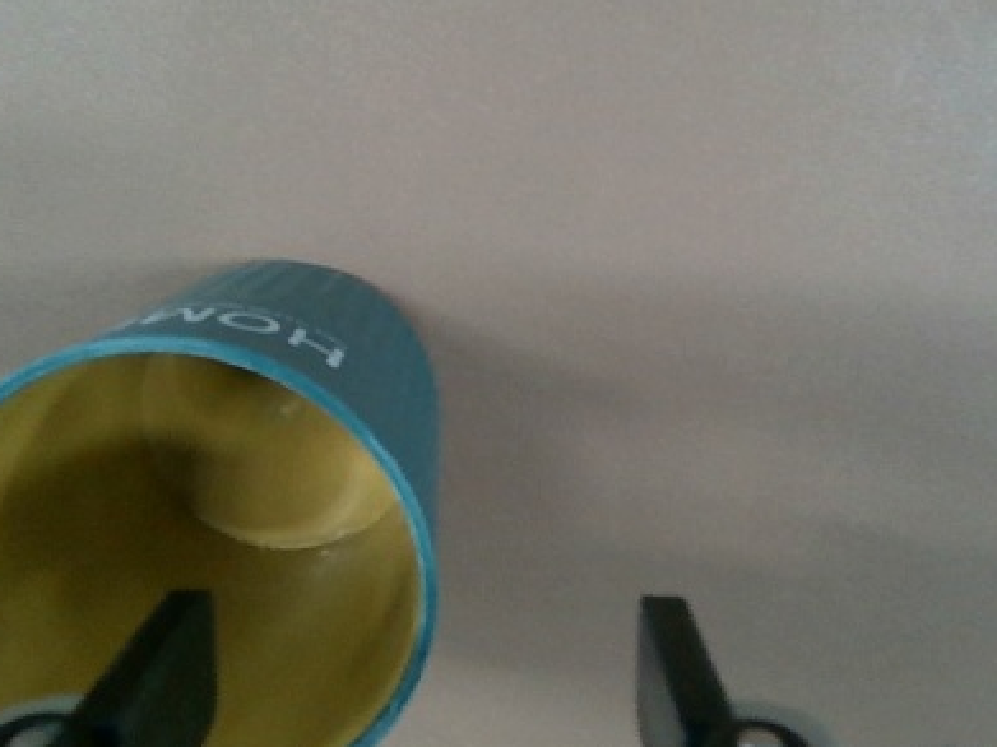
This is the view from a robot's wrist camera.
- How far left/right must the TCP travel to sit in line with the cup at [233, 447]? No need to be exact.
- left by 2 in
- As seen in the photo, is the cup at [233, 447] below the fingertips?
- no
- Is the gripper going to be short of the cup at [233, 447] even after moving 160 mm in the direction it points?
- no
